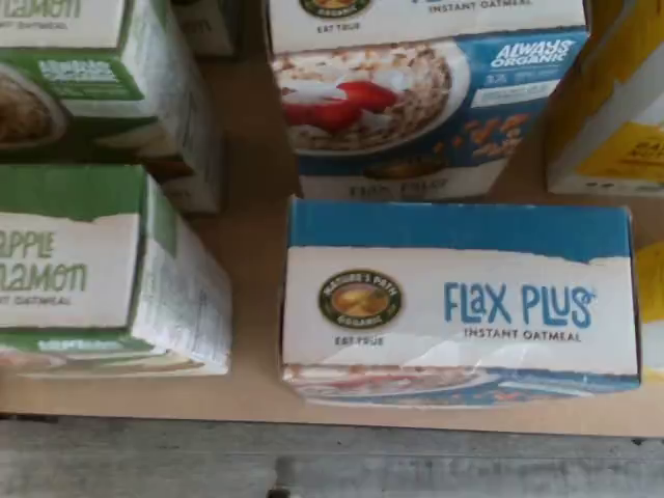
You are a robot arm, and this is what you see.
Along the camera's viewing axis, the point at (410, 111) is 28.7 cm out.
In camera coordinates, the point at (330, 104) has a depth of 27.4 cm.
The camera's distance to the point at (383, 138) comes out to 31.2 cm.
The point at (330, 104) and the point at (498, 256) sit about 10.4 cm from each other.
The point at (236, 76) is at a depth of 46.1 cm.
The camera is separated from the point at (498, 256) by 22.1 cm.
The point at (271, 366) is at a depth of 41.4 cm.
